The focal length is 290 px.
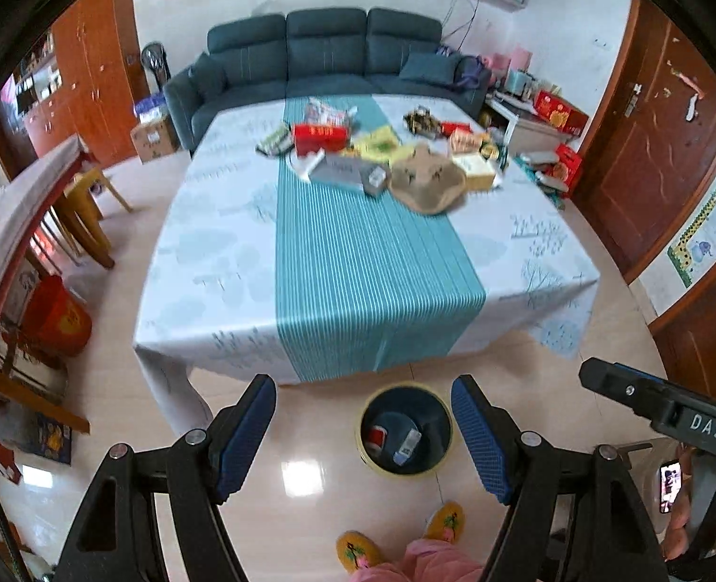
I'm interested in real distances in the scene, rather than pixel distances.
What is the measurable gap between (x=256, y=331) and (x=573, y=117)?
84.91 inches

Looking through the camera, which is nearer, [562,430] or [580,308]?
[580,308]

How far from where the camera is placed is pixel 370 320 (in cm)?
29.4

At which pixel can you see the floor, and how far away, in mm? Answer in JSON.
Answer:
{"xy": [304, 439], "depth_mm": 780}

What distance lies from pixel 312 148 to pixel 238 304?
28.8cm

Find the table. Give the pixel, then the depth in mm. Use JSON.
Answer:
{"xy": [210, 249], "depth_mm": 329}

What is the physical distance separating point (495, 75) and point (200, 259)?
8.182 ft

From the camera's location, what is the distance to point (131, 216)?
52.97 inches

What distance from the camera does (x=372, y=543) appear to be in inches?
23.40

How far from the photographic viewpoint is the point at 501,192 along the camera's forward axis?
0.426m

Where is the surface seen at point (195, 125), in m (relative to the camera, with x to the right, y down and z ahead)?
(-0.958, -0.991, 1.321)

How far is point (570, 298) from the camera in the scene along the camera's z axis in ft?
1.222

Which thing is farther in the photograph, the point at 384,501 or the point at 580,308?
the point at 384,501

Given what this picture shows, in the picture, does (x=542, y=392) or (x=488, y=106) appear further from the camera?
(x=488, y=106)

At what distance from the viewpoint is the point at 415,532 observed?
62.5 centimetres

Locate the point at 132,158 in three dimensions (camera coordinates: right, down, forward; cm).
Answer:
(-198.0, -119.2, 178.9)

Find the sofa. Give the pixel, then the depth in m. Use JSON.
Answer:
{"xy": [323, 55], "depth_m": 1.561}

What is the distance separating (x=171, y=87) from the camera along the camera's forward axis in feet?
3.640

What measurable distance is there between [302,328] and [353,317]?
0.052m

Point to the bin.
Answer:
(405,467)

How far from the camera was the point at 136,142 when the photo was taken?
1531 mm
